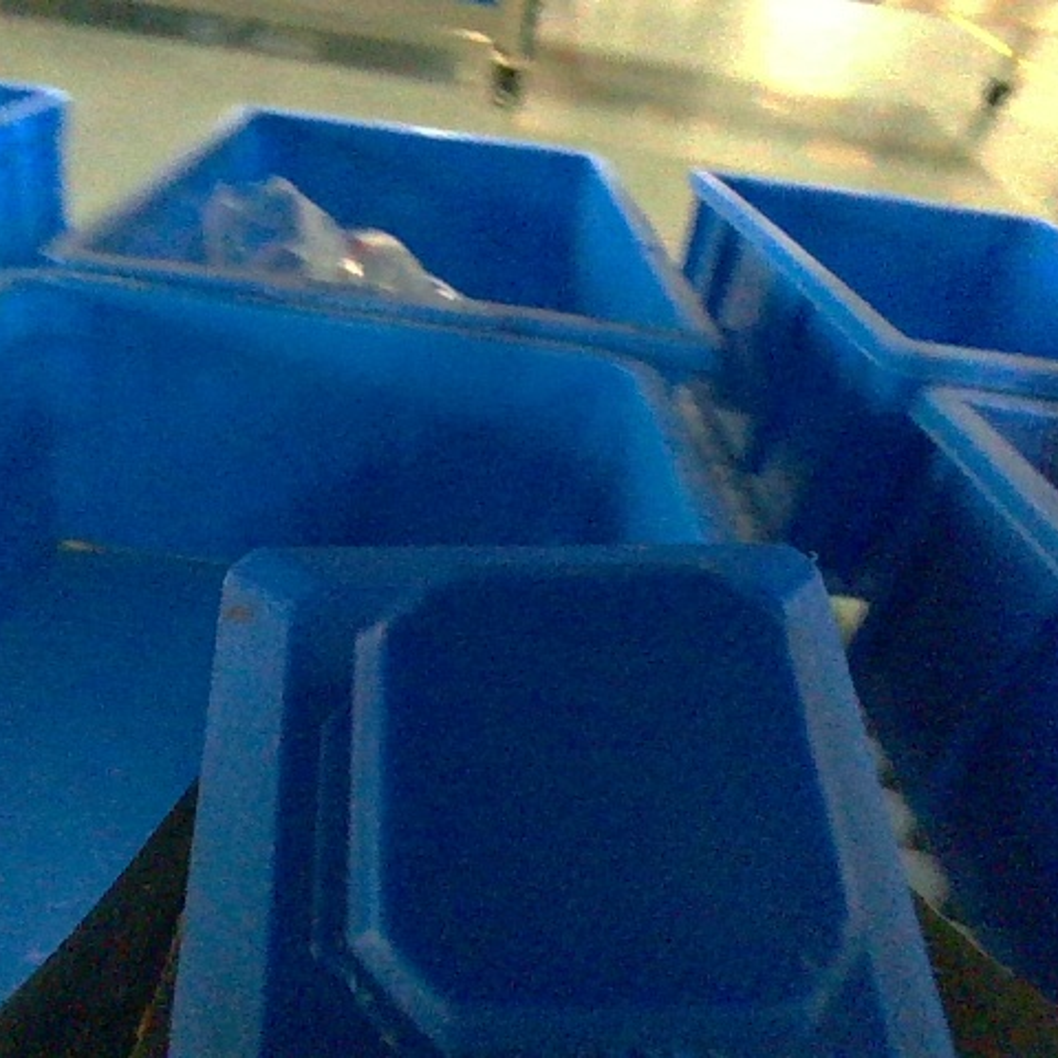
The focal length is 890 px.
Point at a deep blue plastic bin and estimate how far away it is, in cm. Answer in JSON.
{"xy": [1008, 578], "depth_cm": 37.8}
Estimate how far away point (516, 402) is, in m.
0.445
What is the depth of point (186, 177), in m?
0.637
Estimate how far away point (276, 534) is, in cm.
49.4
